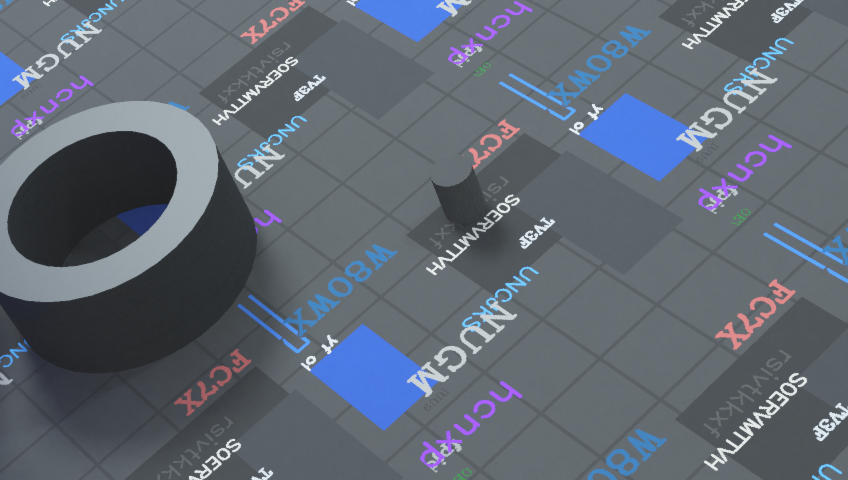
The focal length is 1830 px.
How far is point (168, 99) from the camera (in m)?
0.867
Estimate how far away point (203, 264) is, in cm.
74.5
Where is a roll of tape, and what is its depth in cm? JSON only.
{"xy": [142, 279], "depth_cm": 72.6}
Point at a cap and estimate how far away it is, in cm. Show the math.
Position in the image: (458, 189)
Endpoints: (446, 157), (469, 221)
Span in pixels = √((469 - 446)² + (221 - 157)²) = 68 px
Actual span ≈ 2.8 cm
Distance = focal length × actual span / span in pixels = 1830 × 2.8 / 68 = 75.4 cm
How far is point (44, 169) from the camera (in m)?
0.788
